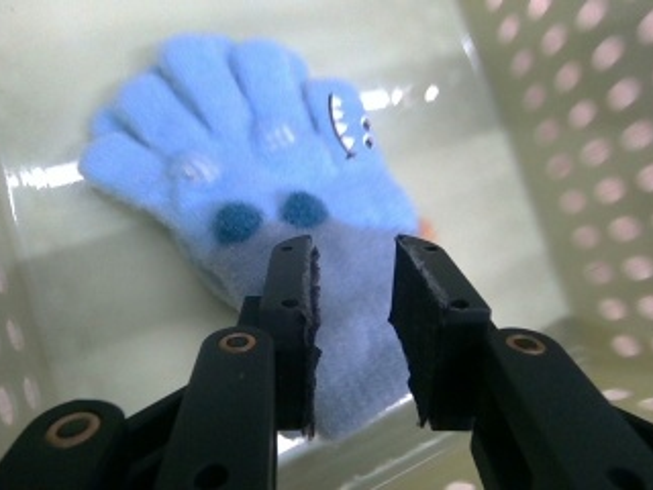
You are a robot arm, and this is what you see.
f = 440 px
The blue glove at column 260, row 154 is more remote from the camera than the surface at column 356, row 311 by 0.02 m.
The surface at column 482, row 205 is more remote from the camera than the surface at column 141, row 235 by 0.05 m.
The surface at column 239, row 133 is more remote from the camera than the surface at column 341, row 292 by 0.02 m.
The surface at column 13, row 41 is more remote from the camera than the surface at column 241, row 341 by 0.07 m.
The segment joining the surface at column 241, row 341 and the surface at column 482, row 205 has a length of 0.15 m.
